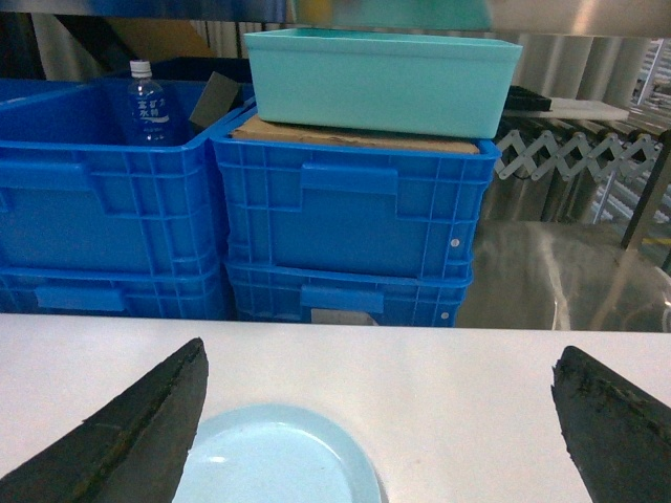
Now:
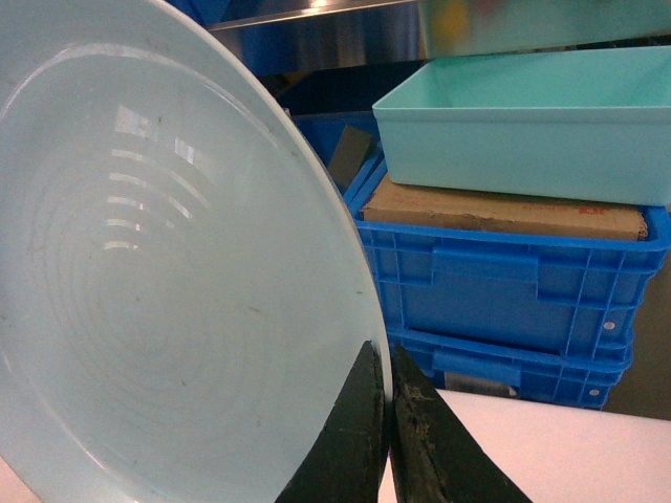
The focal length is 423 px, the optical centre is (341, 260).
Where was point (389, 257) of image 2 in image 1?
[258, 178]
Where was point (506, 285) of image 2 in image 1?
[370, 204]
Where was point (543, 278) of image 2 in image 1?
[401, 194]
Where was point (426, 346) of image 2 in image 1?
[294, 282]
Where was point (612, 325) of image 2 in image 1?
[457, 242]
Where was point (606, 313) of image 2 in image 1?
[452, 229]
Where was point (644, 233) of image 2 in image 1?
[478, 155]
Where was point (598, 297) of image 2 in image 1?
[445, 213]
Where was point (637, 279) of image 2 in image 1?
[475, 191]
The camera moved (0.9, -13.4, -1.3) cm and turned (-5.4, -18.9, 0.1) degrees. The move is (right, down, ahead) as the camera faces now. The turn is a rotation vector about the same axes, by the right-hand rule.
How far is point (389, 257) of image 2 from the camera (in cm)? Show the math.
In image 1: (258, 178)
Lens distortion: small
Without the rotation = (258, 178) rotated by (5.4, 18.9, -0.1) degrees = (399, 136)
Shift in y = 136 - 257 = -121 px
Pixels from centre = 136 - 260 = -124 px
Depth = (focal length × move down - pixels from centre × move ahead) / shift = (423 × (-13.4) - (-124) × (-1.3)) / (-121) = (-5668.2 - 161.2) / (-121) = -5829.4 / (-121) = 48.2 cm
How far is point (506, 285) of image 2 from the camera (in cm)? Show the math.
In image 1: (370, 204)
Lens distortion: small
Without the rotation = (370, 204) rotated by (5.4, 18.9, -0.1) degrees = (521, 156)
Shift in y = 156 - 285 = -129 px
Pixels from centre = 156 - 260 = -104 px
Depth = (focal length × move down - pixels from centre × move ahead) / shift = (423 × (-13.4) - (-104) × (-1.3)) / (-129) = (-5668.2 - 135.2) / (-129) = -5803.4 / (-129) = 45.0 cm
